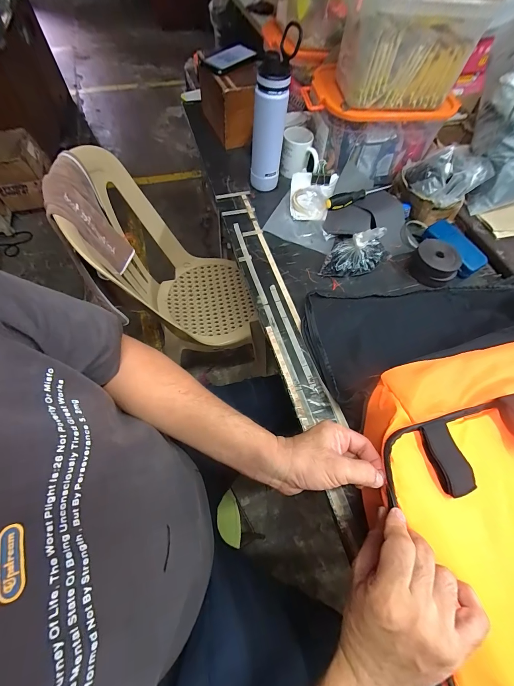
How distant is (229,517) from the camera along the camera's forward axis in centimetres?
56.0

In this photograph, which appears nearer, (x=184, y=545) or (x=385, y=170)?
(x=184, y=545)

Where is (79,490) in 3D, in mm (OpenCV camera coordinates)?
(-135, 112, 217)

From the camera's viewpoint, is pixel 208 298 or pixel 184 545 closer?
pixel 184 545

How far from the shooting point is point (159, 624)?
9.06 inches

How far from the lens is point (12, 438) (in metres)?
0.181

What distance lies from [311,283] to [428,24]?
1.669 feet

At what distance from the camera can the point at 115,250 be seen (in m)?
0.741

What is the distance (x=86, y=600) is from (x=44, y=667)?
0.111 feet

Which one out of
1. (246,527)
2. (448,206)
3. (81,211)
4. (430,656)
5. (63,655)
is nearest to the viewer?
(63,655)

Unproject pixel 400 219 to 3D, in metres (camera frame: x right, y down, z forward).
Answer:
(0.348, -0.300, 0.692)

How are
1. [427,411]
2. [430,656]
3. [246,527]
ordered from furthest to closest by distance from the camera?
1. [246,527]
2. [427,411]
3. [430,656]

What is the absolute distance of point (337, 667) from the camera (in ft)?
0.831

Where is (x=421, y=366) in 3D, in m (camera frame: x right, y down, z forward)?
(0.253, 0.036, 0.438)

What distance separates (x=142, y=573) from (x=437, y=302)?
26.55 inches

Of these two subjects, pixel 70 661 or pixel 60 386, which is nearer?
pixel 70 661

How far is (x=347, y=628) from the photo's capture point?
0.855 feet

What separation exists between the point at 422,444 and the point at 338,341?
244 millimetres

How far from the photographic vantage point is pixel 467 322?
2.028 feet

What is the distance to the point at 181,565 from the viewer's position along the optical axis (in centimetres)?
26.9

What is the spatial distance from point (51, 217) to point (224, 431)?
543 mm

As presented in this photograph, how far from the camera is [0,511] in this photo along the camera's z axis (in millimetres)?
166

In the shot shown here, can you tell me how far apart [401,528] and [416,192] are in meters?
0.751
